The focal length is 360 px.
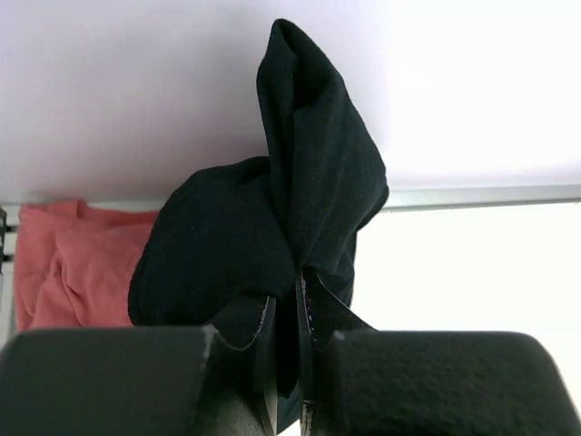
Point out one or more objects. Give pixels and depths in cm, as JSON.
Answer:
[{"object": "black shirt", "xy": [300, 182], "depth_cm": 13.1}]

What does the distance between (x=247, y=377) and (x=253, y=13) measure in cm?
19.5

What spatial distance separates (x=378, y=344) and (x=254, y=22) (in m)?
0.205

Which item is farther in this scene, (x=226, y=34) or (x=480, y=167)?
(x=480, y=167)

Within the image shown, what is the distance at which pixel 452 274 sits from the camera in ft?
1.427

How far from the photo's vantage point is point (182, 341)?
0.109ft

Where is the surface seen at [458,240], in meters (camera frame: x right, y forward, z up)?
(0.214, 0.453, -0.021)

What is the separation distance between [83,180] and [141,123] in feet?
0.375

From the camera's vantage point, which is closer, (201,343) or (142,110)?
(201,343)

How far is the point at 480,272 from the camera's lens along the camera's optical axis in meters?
0.445

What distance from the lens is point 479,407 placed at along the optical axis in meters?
0.029

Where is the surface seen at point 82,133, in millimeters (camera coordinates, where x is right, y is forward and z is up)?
(-161, 271, 69)

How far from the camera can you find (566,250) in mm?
490

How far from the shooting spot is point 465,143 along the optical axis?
14.25 inches

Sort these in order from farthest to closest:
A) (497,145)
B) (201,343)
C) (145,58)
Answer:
(497,145) → (145,58) → (201,343)

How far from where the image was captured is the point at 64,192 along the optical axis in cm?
35.3

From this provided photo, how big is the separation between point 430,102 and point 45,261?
0.377 metres

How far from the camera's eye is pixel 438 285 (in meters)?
0.426
